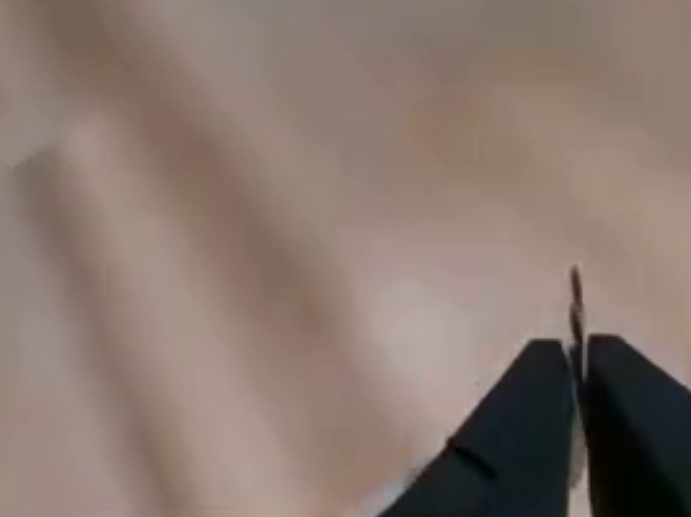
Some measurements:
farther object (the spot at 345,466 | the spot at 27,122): spot at 27,122
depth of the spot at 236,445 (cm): 27
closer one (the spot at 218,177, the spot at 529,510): spot at 529,510
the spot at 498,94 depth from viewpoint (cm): 28
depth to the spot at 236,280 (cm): 30
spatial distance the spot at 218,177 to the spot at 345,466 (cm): 13
